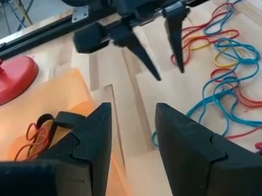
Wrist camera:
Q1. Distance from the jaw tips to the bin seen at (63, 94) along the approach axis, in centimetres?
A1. 31.0

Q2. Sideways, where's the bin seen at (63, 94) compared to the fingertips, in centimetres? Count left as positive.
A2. 10.5

